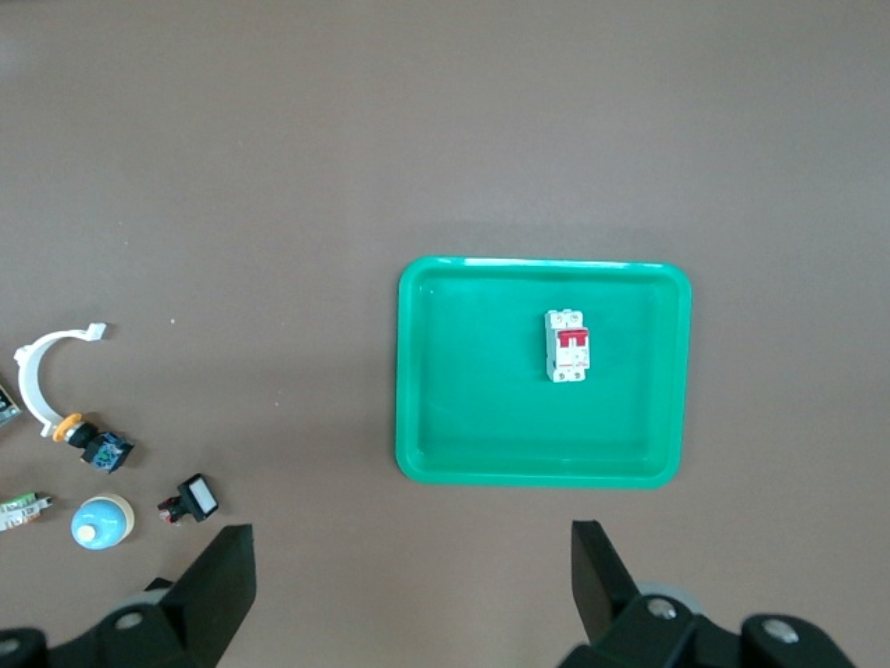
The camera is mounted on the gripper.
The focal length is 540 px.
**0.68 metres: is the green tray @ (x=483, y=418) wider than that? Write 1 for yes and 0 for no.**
0

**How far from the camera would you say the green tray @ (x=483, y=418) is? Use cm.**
Roughly 64.9 centimetres from the viewpoint.

